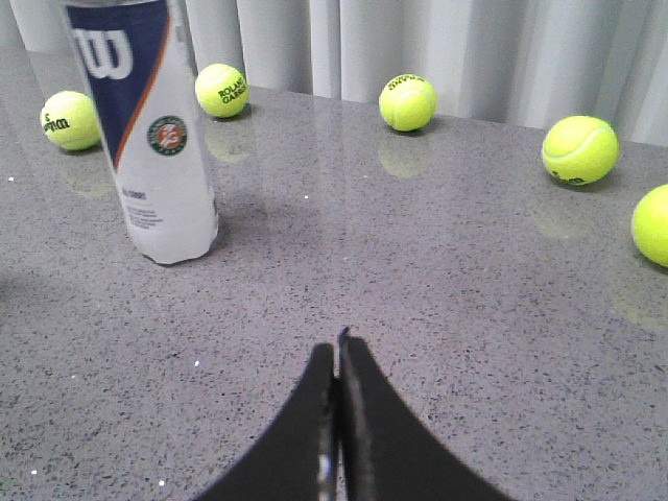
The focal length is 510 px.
how much deeper in the frame is point [371, 54] than point [427, 400]
Point [371, 54] sits 0.384 m further back.

